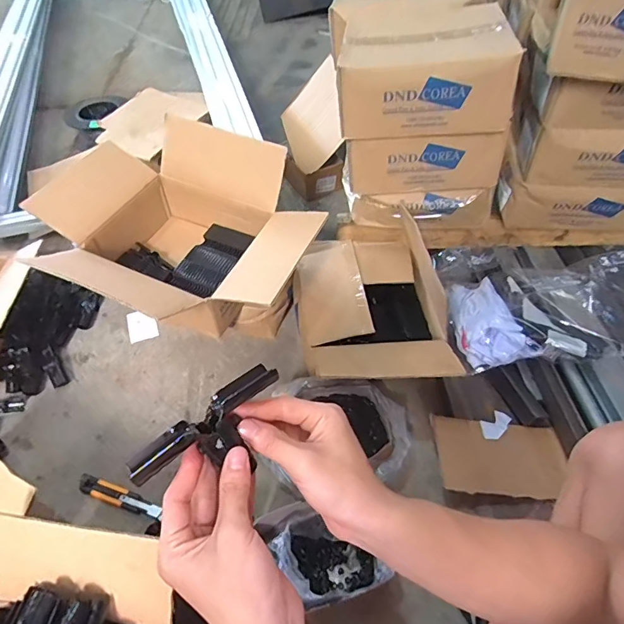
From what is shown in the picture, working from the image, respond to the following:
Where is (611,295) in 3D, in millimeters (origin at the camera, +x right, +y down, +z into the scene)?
(635, -35, 935)

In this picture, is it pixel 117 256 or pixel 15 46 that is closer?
pixel 117 256

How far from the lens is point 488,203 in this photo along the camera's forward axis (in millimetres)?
992

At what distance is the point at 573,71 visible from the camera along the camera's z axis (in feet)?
2.335

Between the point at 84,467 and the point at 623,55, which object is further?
the point at 84,467

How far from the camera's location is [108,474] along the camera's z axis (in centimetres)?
85.9

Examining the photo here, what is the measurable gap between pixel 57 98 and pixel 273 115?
88.9 cm

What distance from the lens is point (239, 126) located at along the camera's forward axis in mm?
1265

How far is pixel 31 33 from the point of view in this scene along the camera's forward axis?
1.920 m

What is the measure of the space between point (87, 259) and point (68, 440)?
1.247ft

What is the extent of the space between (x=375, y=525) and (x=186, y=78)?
2.081 m

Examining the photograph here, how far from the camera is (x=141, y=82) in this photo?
5.936ft

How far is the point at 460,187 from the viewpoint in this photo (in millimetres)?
949

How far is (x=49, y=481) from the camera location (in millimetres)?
847

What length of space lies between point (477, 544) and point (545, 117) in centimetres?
81.5

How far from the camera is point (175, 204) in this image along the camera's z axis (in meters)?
1.059

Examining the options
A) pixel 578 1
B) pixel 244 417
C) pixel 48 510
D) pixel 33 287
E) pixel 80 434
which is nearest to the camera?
pixel 244 417

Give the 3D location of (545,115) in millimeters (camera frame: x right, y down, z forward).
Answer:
(448, -378, 847)

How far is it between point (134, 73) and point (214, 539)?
2106 mm

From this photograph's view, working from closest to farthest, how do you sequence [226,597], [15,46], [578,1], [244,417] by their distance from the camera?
[226,597] → [244,417] → [578,1] → [15,46]

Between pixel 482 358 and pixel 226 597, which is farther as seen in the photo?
pixel 482 358

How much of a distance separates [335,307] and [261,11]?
6.605 ft

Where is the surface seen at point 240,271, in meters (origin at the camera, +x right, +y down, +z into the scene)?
(-0.136, -0.076, 0.837)
